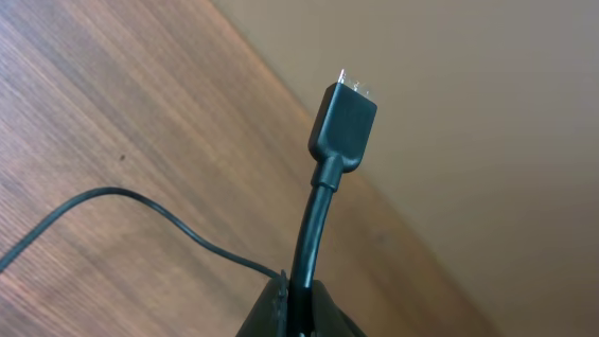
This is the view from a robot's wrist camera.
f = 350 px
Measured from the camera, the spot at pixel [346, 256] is 456 millimetres away.
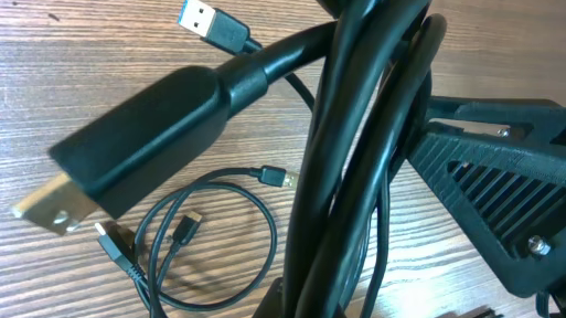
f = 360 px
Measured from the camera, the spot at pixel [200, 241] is 312 millimetres away.
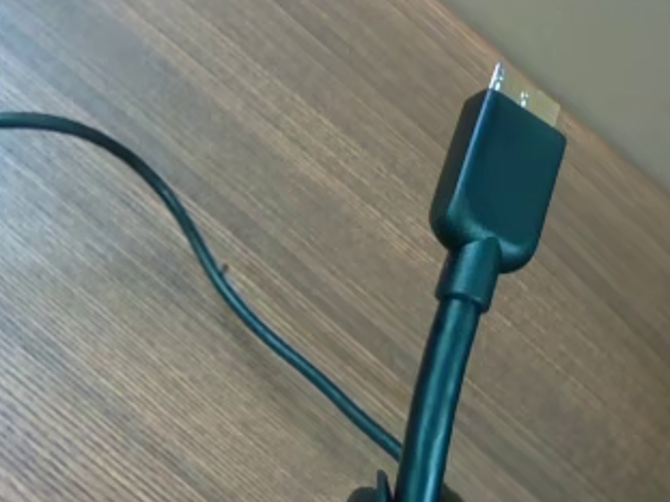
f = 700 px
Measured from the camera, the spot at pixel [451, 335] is 94 millimetres away.
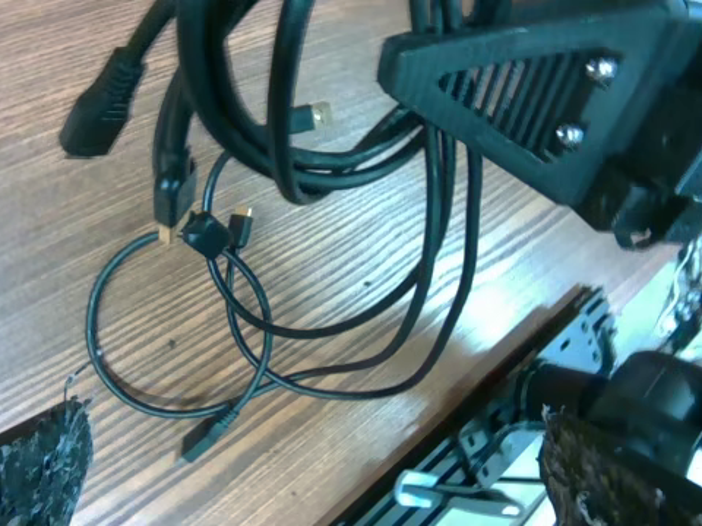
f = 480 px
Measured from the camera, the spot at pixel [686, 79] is 148 millimetres away.
